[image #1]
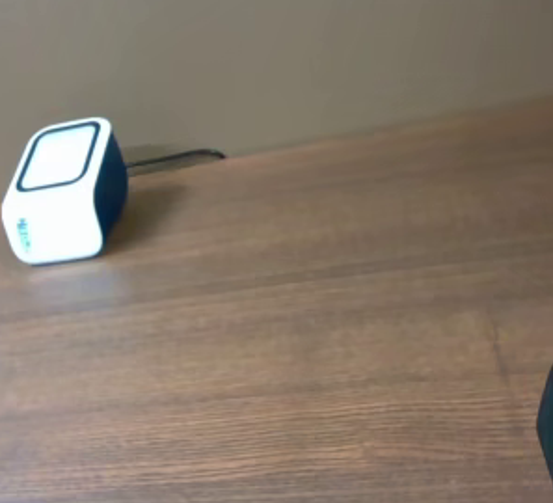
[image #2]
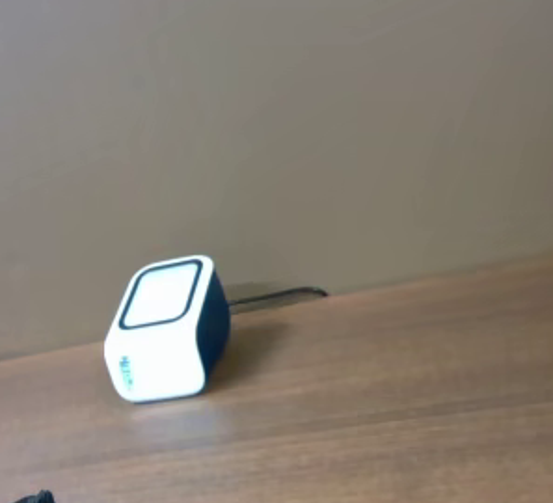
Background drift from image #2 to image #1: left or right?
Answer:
left
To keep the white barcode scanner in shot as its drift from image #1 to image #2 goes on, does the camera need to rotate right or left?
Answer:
right
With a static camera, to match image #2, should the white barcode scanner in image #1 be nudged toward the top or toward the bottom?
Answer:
toward the bottom
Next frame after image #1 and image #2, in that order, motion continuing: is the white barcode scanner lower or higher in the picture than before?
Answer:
lower
